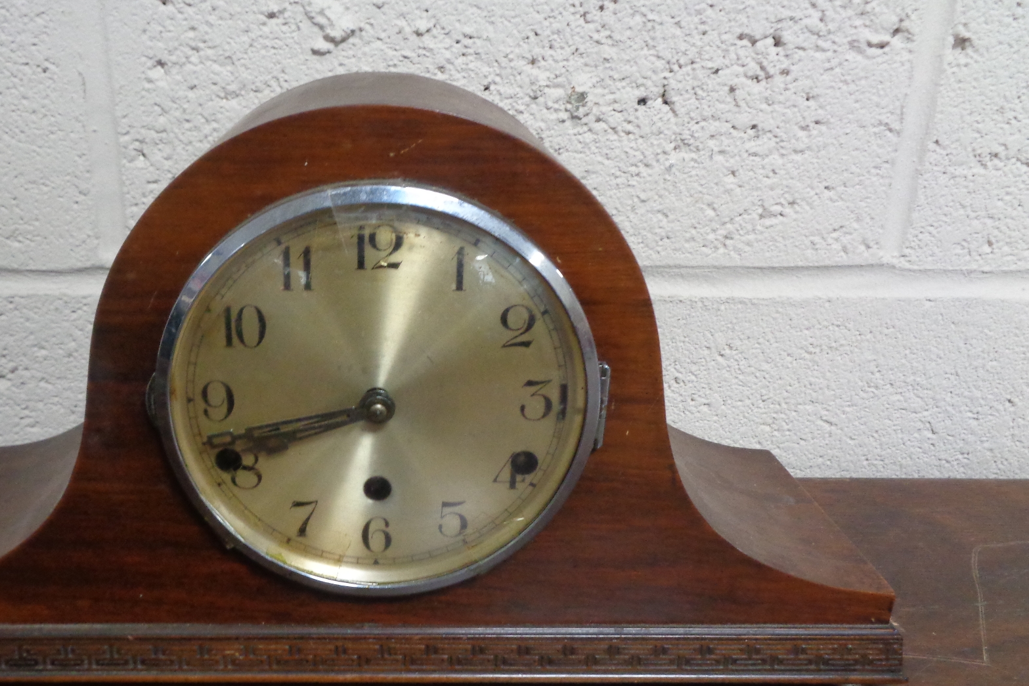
the minute hand @ column 304, row 425 real-world length - 7 cm.
point-to-point distance the minute hand @ column 304, row 425–the chrome bezel @ column 346, row 201 - 9 cm.
the clock glass @ column 376, row 388_width - 17 cm.
the chrome bezel @ column 346, row 201 real width - 17 cm.
the minute hand @ column 304, row 425 depth value - 50 cm.
viewer distance to the chrome bezel @ column 346, row 201 - 47 cm.
